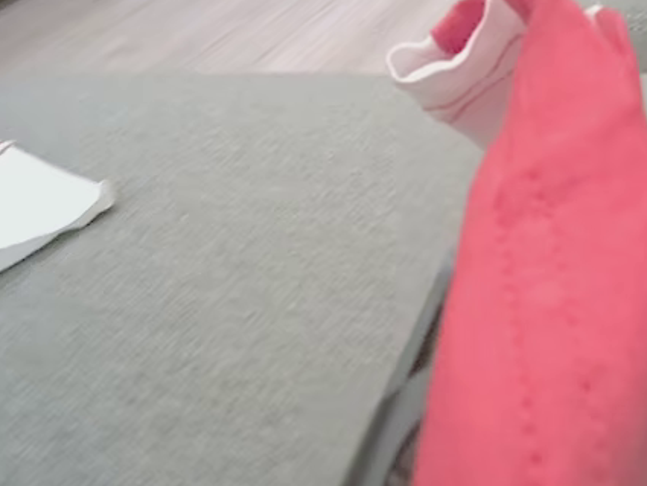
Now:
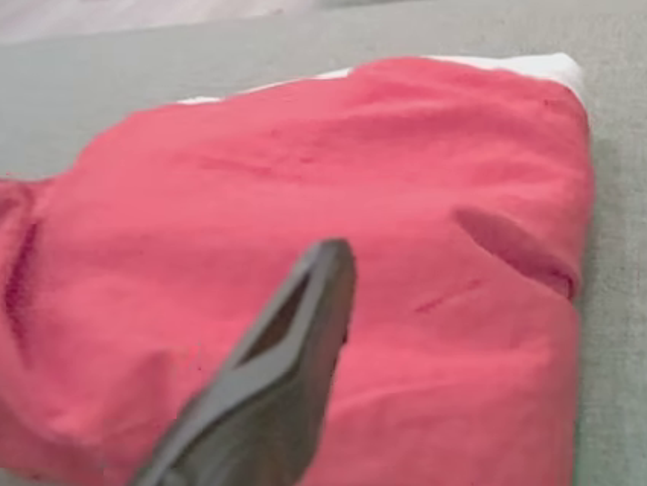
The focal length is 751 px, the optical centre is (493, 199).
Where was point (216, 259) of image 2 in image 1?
out of view
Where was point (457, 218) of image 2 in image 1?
out of view
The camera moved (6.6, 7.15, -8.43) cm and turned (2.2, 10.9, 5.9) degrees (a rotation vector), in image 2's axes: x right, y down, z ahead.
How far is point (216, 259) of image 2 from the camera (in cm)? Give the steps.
Match in image 1: out of view, so can't triangulate
Depth by eye: about 16.3 cm
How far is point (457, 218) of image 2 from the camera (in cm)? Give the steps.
Match in image 1: out of view, so can't triangulate
Depth by eye: about 16.7 cm
